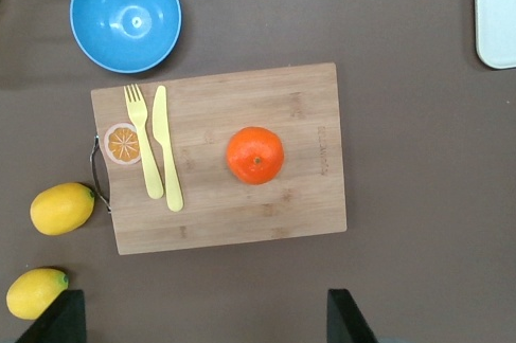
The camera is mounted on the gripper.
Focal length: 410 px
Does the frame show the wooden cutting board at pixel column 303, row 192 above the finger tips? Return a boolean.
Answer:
True.
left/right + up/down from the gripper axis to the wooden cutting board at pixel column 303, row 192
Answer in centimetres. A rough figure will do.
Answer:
Right: 11 cm, down: 4 cm.
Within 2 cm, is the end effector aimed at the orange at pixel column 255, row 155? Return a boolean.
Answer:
False
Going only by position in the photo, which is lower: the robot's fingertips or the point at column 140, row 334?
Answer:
The point at column 140, row 334.
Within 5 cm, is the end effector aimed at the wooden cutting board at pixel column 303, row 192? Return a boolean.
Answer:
False
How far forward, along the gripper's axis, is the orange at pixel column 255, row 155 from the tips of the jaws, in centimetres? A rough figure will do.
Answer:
35 cm.
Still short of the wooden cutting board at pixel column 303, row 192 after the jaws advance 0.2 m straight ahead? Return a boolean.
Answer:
True
